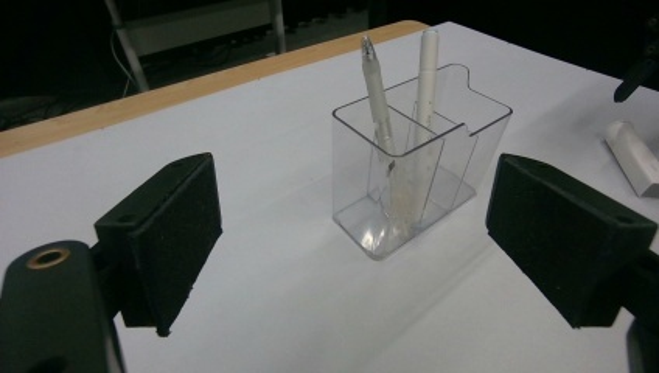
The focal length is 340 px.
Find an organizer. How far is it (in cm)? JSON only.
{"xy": [398, 188], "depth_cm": 20.7}
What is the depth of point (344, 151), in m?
0.225
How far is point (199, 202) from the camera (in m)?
0.088
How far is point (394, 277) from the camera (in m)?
0.248
